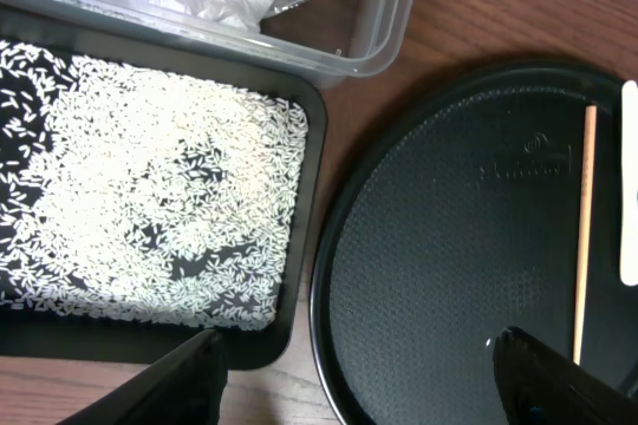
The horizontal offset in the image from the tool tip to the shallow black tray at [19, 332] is 0.214 m left.
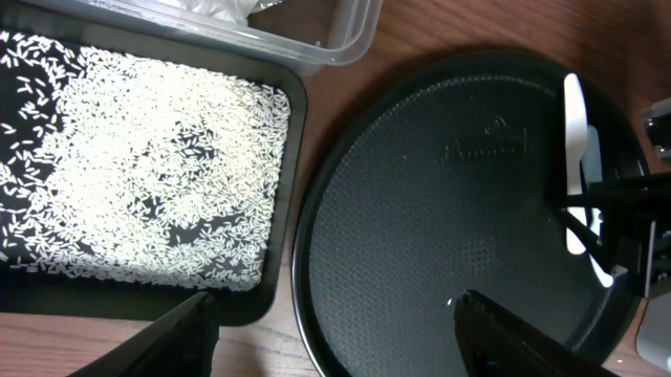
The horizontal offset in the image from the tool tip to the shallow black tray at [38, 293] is 0.211 m left.
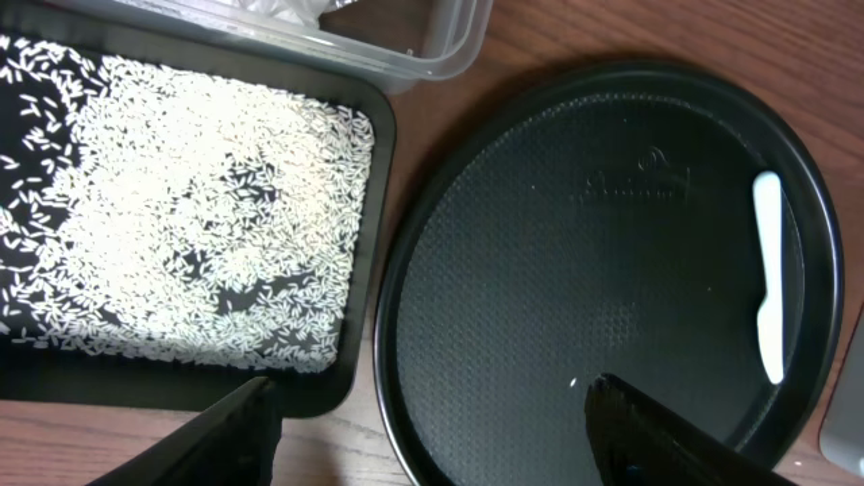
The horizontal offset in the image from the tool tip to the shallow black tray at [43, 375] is 0.213 m left.
